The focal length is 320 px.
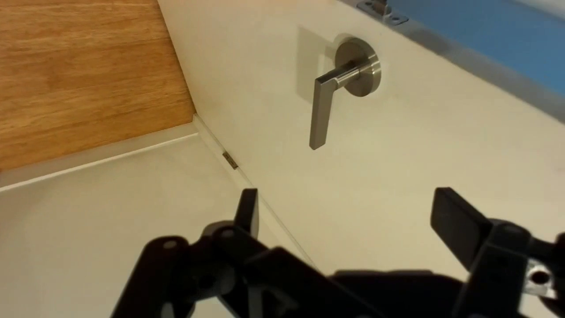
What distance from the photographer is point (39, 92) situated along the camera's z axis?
3.493 feet

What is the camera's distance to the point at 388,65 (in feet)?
1.203

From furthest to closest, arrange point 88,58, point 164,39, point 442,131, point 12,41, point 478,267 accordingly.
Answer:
1. point 164,39
2. point 88,58
3. point 12,41
4. point 442,131
5. point 478,267

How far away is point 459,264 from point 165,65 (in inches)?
47.50

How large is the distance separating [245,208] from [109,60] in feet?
4.018

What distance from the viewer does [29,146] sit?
1150 millimetres

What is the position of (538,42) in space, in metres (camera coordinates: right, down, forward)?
(0.252, -0.118, 0.321)

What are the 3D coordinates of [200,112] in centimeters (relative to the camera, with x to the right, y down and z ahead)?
(-36.7, -20.7, 140.3)

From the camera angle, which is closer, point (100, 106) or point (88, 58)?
point (88, 58)

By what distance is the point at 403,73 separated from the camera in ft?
1.161

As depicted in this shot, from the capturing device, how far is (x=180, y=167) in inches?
51.27

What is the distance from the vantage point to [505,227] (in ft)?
0.380

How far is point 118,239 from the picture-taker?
1040mm

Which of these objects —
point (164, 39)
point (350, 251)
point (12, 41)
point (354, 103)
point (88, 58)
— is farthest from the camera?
point (164, 39)

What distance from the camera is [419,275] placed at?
0.313ft

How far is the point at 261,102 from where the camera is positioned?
0.752 meters

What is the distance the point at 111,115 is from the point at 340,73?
1152mm

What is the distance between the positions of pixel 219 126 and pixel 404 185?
0.896 metres

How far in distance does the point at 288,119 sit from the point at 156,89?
85.3 centimetres

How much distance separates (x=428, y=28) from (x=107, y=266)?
1039 mm

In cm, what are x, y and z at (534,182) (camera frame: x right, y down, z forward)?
(21.8, 1.9, 28.3)

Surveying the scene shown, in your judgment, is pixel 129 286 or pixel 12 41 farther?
pixel 12 41
